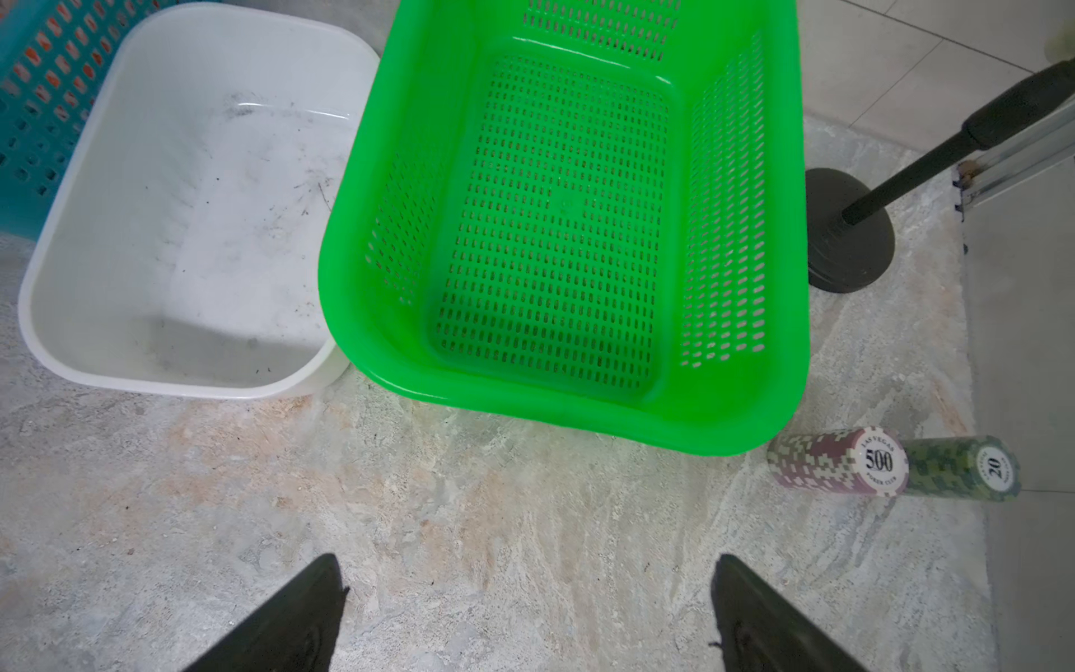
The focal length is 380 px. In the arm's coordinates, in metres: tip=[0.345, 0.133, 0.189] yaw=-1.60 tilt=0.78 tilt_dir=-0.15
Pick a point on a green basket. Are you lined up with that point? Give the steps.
Green basket: pixel (561, 271)
Spot straight below the gripper: (491, 517)
Gap right in the image ≈ 0.049 m
Gap up in the image ≈ 0.173 m
Image right, in the arm's axes = (cos(yaw), sin(yaw)) = (cos(-1.60), sin(-1.60)) = (-0.029, -1.000)
Image up, in the arm's axes = (-sin(yaw), cos(yaw)) = (1.000, -0.029)
Move = gap right * image right + gap up * image up = 0.049 * (-0.029, -1.000) + 0.173 * (1.000, -0.029) = (0.172, -0.054) m
New position = tip + move = (0.345, 0.133) + (0.172, -0.054) = (0.517, 0.079) m
Distance to move = sqrt(0.172^2 + (-0.054)^2) = 0.180 m
Lined up (within 0.02 m)? 0.180 >= 0.02, so no
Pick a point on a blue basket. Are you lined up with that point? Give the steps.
Blue basket: pixel (73, 26)
Spot straight below the gripper: (491, 517)
Gap right in the image ≈ -0.288 m
Gap up in the image ≈ 0.286 m
Image right, in the arm's axes = (cos(yaw), sin(yaw)) = (cos(-1.60), sin(-1.60)) = (-0.029, -1.000)
Image up, in the arm's axes = (-sin(yaw), cos(yaw)) = (1.000, -0.029)
Move = gap right * image right + gap up * image up = -0.288 * (-0.029, -1.000) + 0.286 * (1.000, -0.029) = (0.294, 0.280) m
New position = tip + move = (0.345, 0.133) + (0.294, 0.280) = (0.639, 0.413) m
Distance to move = sqrt(0.294^2 + 0.280^2) = 0.406 m
Lined up (within 0.02 m)? 0.406 >= 0.02, so no
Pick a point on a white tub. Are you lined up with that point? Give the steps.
White tub: pixel (169, 292)
Spot straight below the gripper: (491, 517)
Gap right in the image ≈ -0.234 m
Gap up in the image ≈ 0.139 m
Image right, in the arm's axes = (cos(yaw), sin(yaw)) = (cos(-1.60), sin(-1.60)) = (-0.029, -1.000)
Image up, in the arm's axes = (-sin(yaw), cos(yaw)) = (1.000, -0.029)
Move = gap right * image right + gap up * image up = -0.234 * (-0.029, -1.000) + 0.139 * (1.000, -0.029) = (0.146, 0.230) m
New position = tip + move = (0.345, 0.133) + (0.146, 0.230) = (0.491, 0.363) m
Distance to move = sqrt(0.146^2 + 0.230^2) = 0.272 m
Lined up (within 0.02 m)? 0.272 >= 0.02, so no
